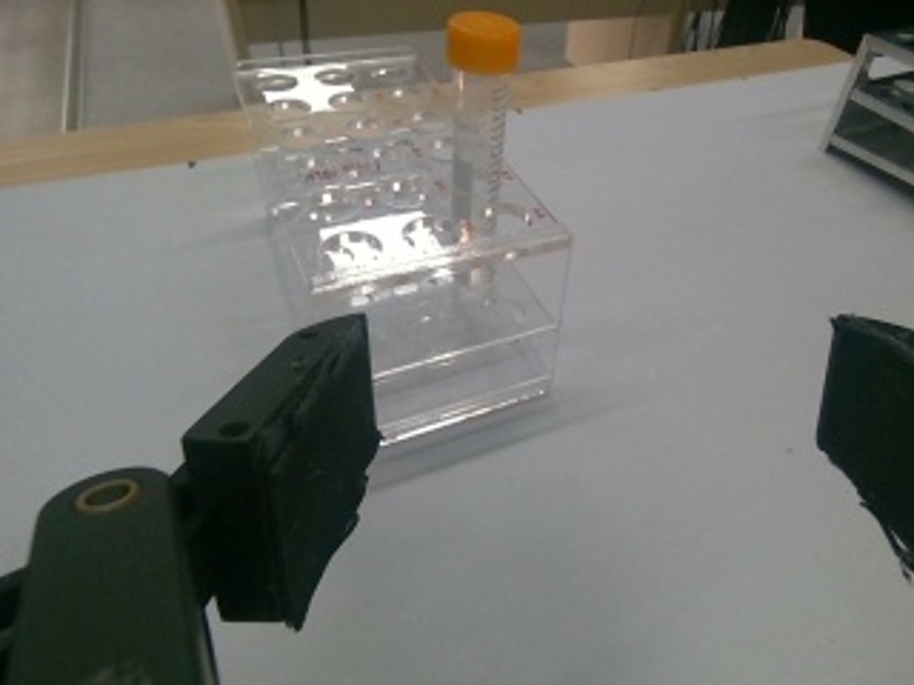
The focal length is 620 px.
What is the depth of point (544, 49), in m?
2.30
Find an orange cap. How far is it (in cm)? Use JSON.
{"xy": [481, 32], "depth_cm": 16.9}
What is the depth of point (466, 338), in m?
0.21
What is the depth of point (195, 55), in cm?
205.1
